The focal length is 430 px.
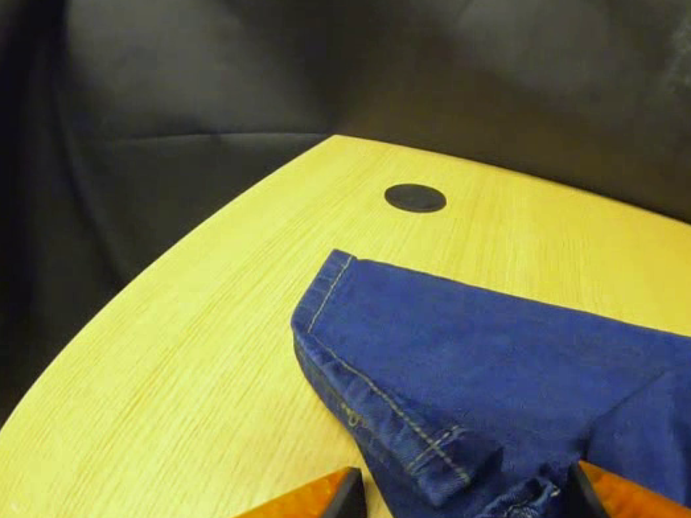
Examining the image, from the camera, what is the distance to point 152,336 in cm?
22.9

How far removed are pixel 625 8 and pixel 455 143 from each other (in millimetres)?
258

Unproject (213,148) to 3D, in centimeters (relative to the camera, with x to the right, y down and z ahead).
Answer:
(-17.6, -15.8, 50.8)

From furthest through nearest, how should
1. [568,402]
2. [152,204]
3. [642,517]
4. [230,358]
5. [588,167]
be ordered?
1. [152,204]
2. [588,167]
3. [230,358]
4. [568,402]
5. [642,517]

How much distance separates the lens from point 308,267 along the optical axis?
0.925ft

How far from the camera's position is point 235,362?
8.36 inches

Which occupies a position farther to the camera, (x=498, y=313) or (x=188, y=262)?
(x=188, y=262)

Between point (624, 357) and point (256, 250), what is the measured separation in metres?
0.25

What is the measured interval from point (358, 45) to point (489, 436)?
43.7 centimetres

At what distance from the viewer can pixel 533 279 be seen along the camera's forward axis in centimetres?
27.6

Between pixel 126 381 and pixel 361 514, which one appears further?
pixel 126 381

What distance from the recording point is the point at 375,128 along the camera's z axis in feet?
1.58

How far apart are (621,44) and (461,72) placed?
16.9 cm

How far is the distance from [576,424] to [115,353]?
0.25 metres

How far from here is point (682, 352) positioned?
188 mm

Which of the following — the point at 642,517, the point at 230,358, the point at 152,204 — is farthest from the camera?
the point at 152,204

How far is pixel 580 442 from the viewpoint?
15.2cm

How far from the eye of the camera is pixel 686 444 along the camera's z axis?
5.03 inches

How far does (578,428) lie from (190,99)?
53.8cm

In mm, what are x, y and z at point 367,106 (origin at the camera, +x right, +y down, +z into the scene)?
(16, -200, 462)

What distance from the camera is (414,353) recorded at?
0.684 ft

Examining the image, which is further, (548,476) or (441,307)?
(441,307)

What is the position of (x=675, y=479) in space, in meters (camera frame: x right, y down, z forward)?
(0.136, 0.109, 0.116)
